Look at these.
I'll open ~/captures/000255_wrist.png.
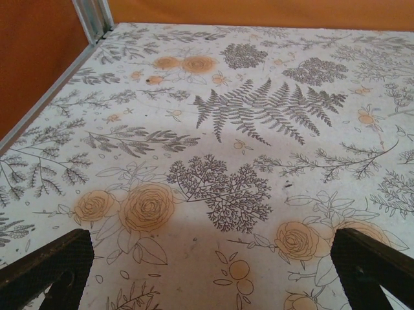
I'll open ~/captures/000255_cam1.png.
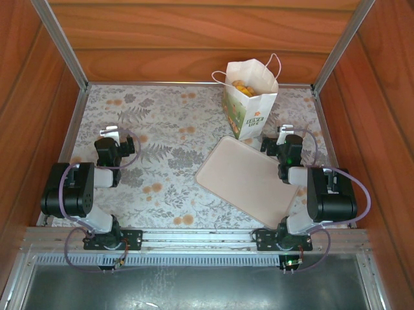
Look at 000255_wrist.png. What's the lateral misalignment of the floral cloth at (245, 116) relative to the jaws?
34 mm to the right, approximately.
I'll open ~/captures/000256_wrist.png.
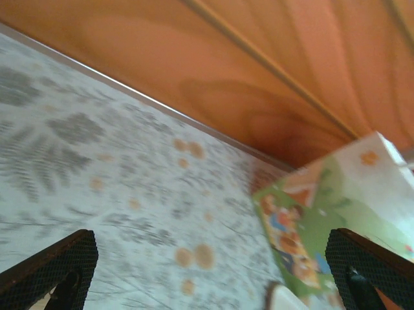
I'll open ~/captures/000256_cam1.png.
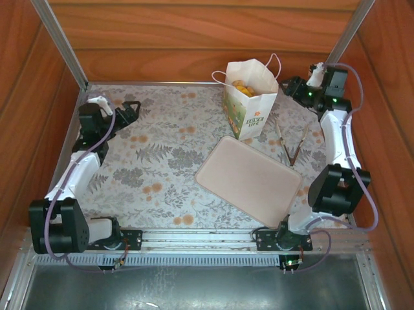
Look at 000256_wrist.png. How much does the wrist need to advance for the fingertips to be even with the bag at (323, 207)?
About 269 mm, forward only.
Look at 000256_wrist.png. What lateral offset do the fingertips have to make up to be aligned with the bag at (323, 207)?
Around 191 mm to the right.
